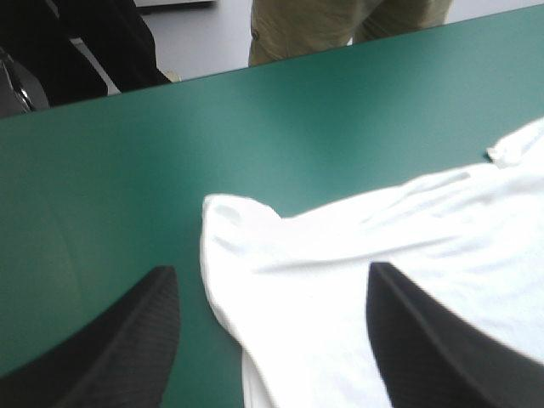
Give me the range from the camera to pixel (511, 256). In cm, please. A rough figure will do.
43 cm
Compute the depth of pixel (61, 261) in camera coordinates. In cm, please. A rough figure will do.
44 cm
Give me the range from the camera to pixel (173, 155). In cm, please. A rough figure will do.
51 cm
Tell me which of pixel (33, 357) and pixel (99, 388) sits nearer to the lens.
Pixel (99, 388)
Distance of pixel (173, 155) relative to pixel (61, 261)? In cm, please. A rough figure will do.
17 cm
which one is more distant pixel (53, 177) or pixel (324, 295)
Pixel (53, 177)
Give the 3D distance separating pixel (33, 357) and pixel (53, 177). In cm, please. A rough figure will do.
20 cm
